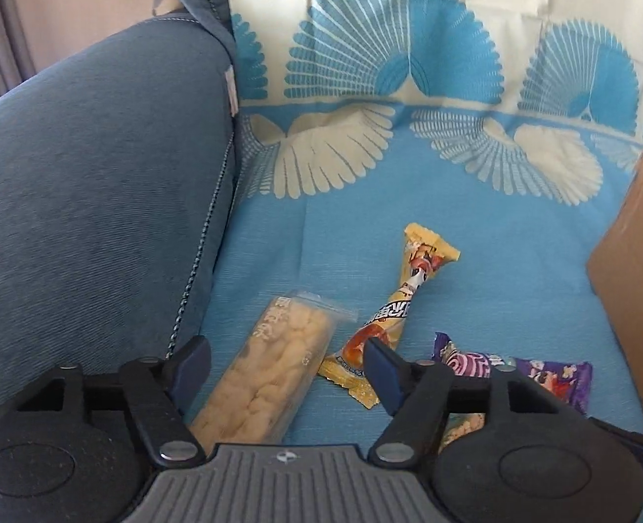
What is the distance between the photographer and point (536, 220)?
1.002 ft

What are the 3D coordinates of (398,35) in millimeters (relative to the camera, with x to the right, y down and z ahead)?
(90, -247, 345)

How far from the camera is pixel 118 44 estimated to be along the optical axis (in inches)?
9.33

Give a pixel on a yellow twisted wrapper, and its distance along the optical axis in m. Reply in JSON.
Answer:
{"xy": [404, 306], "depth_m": 0.207}

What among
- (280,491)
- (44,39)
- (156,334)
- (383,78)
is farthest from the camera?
(44,39)

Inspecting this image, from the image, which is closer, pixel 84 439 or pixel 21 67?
pixel 84 439

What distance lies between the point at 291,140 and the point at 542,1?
38.6 cm

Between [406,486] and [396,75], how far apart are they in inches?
15.66

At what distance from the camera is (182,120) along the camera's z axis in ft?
0.733

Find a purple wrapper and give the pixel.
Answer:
(542, 375)

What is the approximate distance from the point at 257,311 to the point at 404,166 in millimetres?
209

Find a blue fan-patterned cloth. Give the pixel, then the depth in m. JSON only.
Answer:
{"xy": [498, 271], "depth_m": 0.265}

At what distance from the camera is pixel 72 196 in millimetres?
123

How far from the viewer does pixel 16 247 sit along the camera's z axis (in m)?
0.095

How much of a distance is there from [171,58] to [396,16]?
24.8 centimetres

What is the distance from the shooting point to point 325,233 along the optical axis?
0.969 feet

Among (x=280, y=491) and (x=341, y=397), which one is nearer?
(x=280, y=491)

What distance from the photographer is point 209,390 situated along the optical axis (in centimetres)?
21.1

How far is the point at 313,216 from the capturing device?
0.310 m

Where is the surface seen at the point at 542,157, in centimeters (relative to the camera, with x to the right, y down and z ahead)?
(27.3, -12.4, 37.8)

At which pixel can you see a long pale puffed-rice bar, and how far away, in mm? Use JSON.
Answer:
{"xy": [271, 380], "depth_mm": 184}
